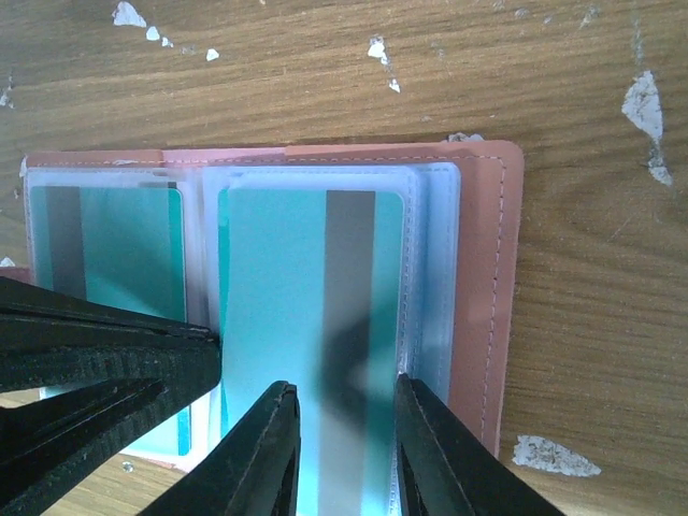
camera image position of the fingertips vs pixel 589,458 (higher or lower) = higher
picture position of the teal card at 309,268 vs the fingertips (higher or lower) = higher
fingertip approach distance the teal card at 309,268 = 2.3 cm
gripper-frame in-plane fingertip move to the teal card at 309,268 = 1.0 cm to the left; 2.3 cm up
